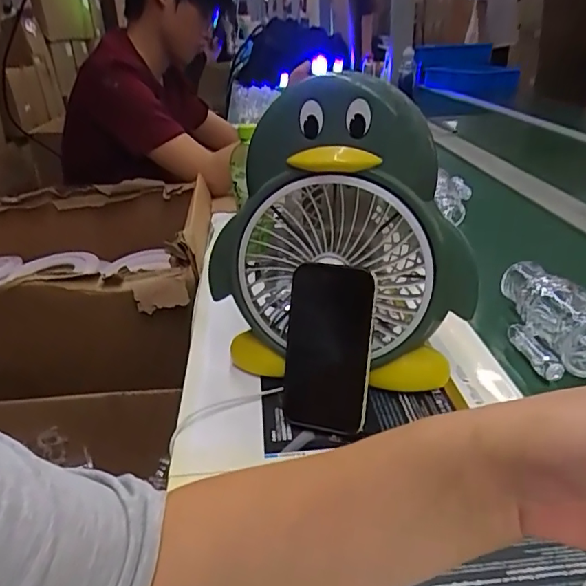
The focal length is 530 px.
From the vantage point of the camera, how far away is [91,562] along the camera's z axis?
9.83 inches

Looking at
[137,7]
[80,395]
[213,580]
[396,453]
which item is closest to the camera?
[396,453]

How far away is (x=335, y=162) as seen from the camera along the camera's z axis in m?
0.459

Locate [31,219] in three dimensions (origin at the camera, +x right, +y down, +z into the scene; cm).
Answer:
(-58.6, -16.5, 117.5)

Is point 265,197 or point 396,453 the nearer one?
point 396,453

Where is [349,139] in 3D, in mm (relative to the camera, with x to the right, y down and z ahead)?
(49, -133, 464)

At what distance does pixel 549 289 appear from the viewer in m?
0.604

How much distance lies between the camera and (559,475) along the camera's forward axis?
174mm

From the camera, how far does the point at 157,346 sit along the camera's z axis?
0.781 m

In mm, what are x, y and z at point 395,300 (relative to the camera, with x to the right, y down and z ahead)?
(96, 7, 499)

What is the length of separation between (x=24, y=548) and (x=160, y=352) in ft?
1.829

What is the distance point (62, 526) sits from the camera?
0.804 feet

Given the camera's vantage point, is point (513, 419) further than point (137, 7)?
No

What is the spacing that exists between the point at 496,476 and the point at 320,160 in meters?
0.331

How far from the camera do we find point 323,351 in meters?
0.723

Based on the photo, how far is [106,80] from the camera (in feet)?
3.601

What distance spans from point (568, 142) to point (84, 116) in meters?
1.334

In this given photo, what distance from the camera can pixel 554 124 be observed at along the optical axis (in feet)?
5.529

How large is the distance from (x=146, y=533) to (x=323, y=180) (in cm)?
31.9

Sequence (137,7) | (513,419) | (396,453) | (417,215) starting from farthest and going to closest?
(137,7) > (417,215) > (396,453) > (513,419)

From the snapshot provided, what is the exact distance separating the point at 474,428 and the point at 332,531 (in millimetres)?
84

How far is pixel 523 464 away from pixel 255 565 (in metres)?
0.139

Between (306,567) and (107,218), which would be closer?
(306,567)
